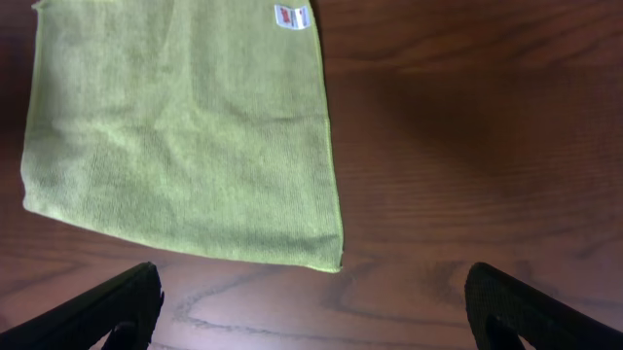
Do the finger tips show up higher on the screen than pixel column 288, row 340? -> Yes.
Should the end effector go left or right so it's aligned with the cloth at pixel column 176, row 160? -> Left.
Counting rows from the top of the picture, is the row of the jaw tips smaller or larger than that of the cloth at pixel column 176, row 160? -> Larger.
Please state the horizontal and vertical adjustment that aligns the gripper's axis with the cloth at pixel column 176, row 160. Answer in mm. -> 131 mm left, 46 mm down.
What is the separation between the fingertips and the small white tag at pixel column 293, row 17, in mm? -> Approx. 297 mm.
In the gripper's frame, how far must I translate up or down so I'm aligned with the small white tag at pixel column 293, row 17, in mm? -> 83 mm up.
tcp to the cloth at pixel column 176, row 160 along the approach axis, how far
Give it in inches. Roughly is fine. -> Approx. 8 in.
